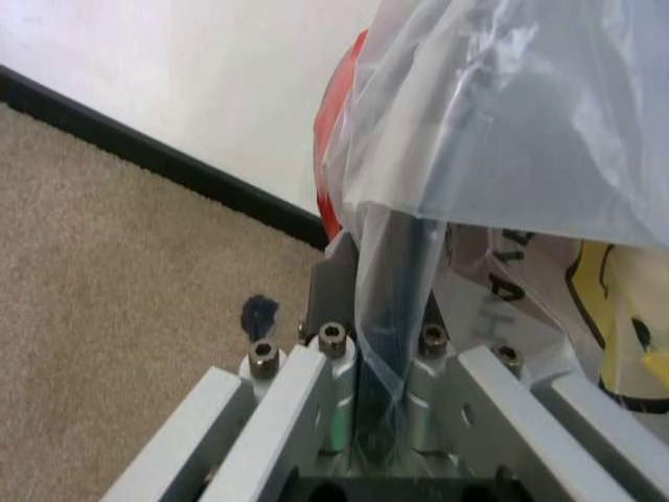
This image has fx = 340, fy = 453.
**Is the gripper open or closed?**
The gripper is partly open, with plastic between its fingers.

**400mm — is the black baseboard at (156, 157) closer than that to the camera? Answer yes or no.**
no

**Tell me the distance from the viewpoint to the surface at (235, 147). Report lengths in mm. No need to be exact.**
Somewhere near 500mm.

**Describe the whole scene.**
A gripper with silver, bolted fingers has translucent plastic between them, and there is red and a yellow printed design on or behind the plastic. Below is a beige carpet with a small dark blotch or object on it. A white surface with a black strip along its edge is at the upper left.

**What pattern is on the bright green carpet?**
The carpet is plain beige, not green.

